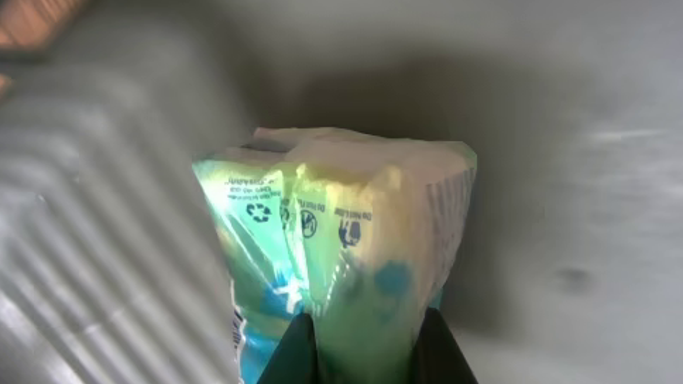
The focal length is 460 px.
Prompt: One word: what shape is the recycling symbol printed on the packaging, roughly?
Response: Triangle

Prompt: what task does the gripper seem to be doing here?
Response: Picking up a packet

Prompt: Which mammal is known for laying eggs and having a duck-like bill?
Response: The platypus

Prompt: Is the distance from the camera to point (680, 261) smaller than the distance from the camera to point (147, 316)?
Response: Yes.

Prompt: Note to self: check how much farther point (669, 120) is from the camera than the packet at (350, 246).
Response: 0.8 in.

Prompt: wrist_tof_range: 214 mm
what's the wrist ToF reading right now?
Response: The wrist ToF sensor reads 214 mm.

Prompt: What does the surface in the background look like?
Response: Smooth grey surface, ridged on the left

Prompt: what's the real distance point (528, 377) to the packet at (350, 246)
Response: 3.1 in.

